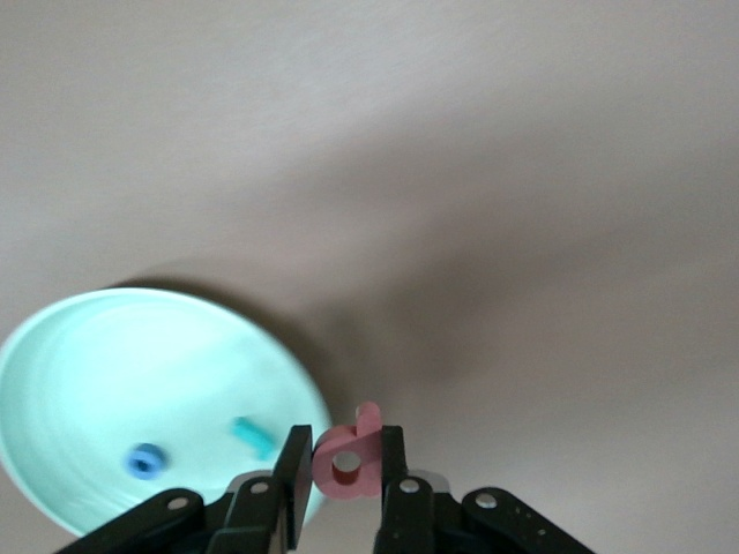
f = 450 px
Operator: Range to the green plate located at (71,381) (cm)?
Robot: The camera is 27.0 centimetres from the green plate located at (71,381).
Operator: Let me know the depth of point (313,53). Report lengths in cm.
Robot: 21.5 centimetres from the camera.
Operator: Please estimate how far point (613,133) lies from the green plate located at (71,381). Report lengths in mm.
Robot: My estimate is 338 millimetres.
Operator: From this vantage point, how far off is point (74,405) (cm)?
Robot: Maybe 27.7 centimetres.
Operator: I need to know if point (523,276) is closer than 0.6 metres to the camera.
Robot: yes
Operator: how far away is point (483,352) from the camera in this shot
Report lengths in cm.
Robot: About 26.9 centimetres from the camera.
